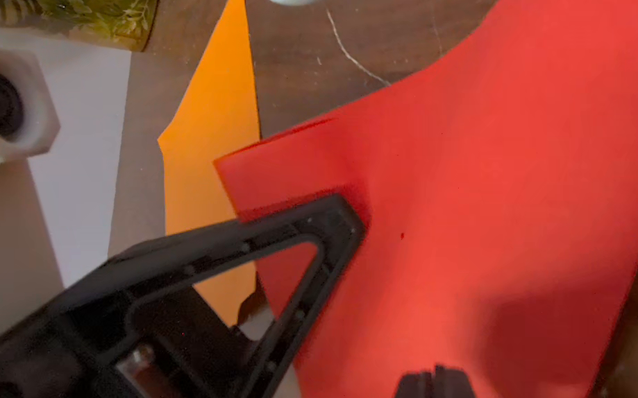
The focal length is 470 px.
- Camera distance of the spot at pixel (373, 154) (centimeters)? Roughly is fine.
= 15
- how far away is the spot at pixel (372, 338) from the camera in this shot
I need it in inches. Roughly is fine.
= 6
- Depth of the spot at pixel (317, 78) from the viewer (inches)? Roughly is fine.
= 8
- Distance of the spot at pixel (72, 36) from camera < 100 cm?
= Yep.
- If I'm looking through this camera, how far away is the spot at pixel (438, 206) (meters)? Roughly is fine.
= 0.12
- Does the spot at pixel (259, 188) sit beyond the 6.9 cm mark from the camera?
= Yep.
